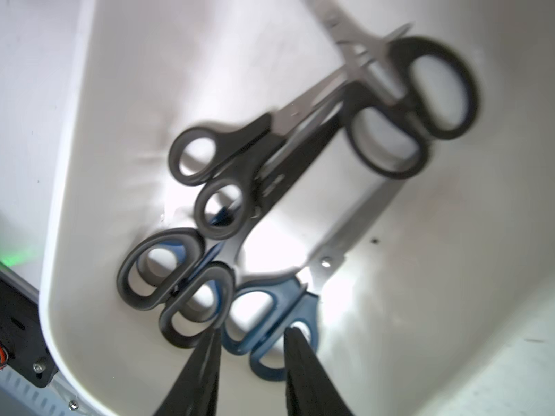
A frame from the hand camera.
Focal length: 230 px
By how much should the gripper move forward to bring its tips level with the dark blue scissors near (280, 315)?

4.1cm

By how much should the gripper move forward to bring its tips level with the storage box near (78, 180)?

2.9cm

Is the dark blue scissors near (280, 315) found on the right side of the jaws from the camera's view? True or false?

true

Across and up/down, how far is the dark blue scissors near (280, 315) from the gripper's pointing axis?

right: 2.0cm, down: 3.6cm

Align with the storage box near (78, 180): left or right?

left

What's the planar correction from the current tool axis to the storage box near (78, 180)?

left: 7.2cm, up: 5.3cm

